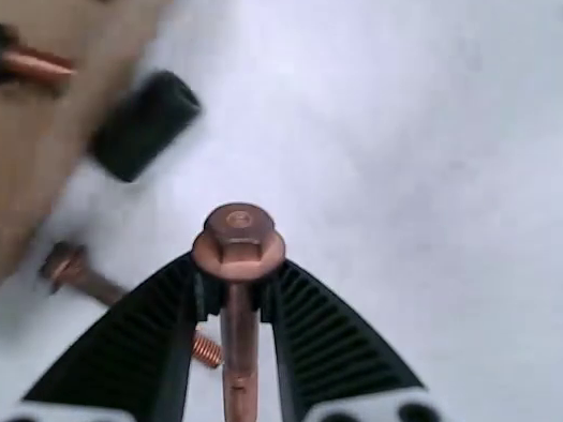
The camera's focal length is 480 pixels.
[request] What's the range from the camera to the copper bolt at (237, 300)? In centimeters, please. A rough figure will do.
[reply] 12
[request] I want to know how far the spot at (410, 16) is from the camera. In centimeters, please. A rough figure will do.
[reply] 15
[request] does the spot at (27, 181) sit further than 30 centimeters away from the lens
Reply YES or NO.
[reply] NO
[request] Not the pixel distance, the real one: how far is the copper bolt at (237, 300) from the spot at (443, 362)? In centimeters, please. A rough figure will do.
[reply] 12
